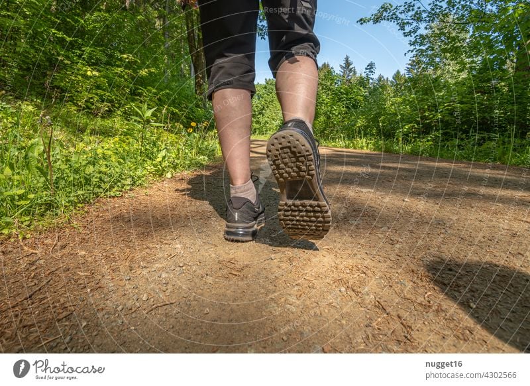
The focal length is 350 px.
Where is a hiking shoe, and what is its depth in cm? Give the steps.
Location: (299, 182)
Opposite edges: (288, 121), (309, 239)
Size in the image = √((309 − 288)² + (239 − 121)²) = 120 px
True size ≈ 27.0 cm
Depth = focal length × true size / size in the image = 350 × 27.0 / 120 = 78.8 cm
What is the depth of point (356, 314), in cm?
61.0
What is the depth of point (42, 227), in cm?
91.6
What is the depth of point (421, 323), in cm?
58.8
